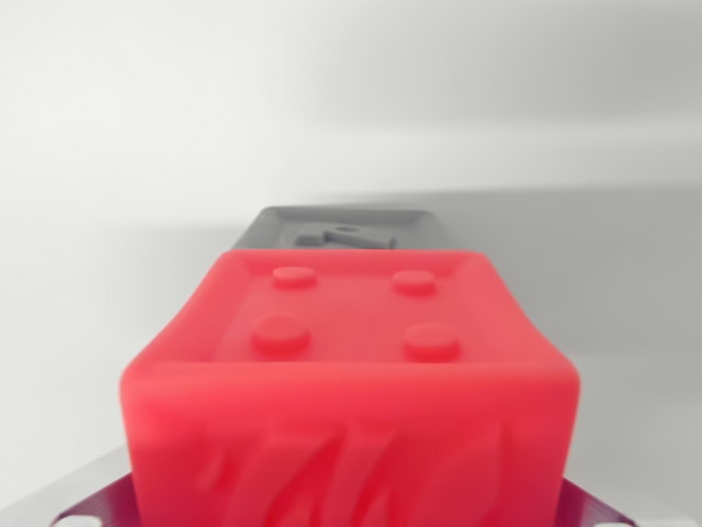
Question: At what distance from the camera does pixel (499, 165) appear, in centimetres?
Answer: 17.3 cm.

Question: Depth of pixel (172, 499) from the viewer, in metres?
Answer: 0.075 m.

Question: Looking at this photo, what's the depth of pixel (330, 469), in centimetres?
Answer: 7.2 cm.

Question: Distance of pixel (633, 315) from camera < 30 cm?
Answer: Yep.

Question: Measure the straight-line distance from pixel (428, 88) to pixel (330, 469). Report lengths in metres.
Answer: 0.126 m.

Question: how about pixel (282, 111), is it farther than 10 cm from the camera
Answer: Yep.

